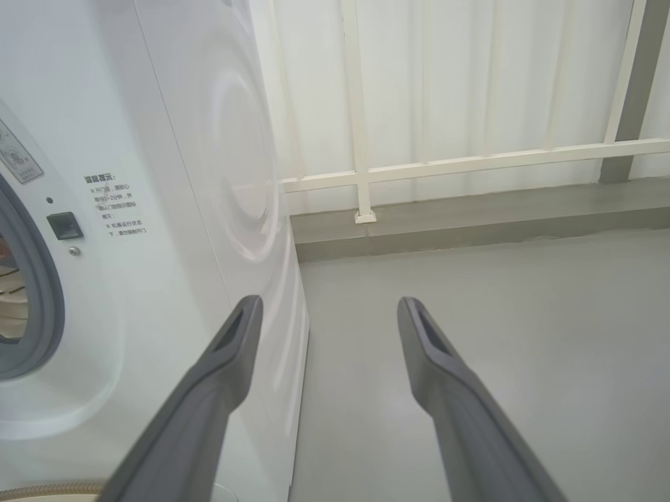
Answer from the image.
### How far is the spot at pixel (643,393) from where the picture was taken? Measure in m. Answer in a sentence.
The spot at pixel (643,393) has a depth from the camera of 0.580 meters.

### Find the depth of the spot at pixel (493,365). Measure in m. Answer in a sentence.
The camera is separated from the spot at pixel (493,365) by 0.679 meters.

### How much is the distance from the spot at pixel (643,393) to the spot at pixel (560,405)? Measure in m. Answer in a sentence.
The actual distance between the spot at pixel (643,393) and the spot at pixel (560,405) is close to 0.150 meters.

### From this vantage point, how far off is the spot at pixel (1,300)? Measure in m. Answer in a sentence.
The spot at pixel (1,300) has a depth from the camera of 0.323 meters.

### If you stretched a string from the spot at pixel (522,135) straight to the spot at pixel (493,365), how long would it be? Measure in m. Answer in a sentence.
The distance of the spot at pixel (522,135) from the spot at pixel (493,365) is about 0.841 meters.

### If I drew a straight line from the spot at pixel (1,300) to the spot at pixel (314,411), how long would it be? Measure in m. Answer in a sentence.
Going straight from the spot at pixel (1,300) to the spot at pixel (314,411) covers 0.499 meters.

### Less than 0.2 meters from the camera: is that where the spot at pixel (560,405) is?
no

